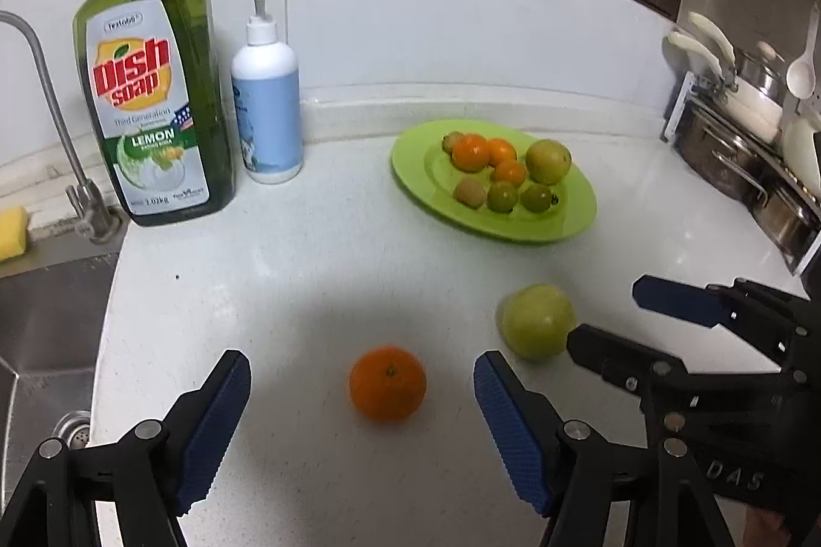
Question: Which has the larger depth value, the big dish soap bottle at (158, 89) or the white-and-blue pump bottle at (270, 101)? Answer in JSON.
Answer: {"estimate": "white-and-blue pump bottle"}

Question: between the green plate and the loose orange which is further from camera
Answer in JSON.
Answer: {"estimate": "green plate"}

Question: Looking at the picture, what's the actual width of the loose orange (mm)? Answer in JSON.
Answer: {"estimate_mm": 41}

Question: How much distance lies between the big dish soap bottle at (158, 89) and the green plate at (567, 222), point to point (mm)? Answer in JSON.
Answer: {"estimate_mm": 359}

